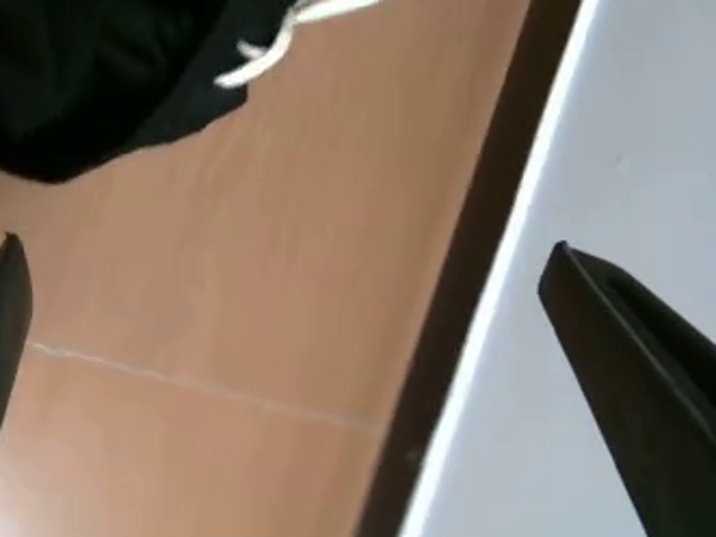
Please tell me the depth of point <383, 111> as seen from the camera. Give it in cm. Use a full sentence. In this image, the depth of point <383, 111> is roughly 83.1 cm.
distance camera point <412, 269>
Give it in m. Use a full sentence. The camera is separated from point <412, 269> by 0.871 m.
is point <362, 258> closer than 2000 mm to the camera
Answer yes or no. yes
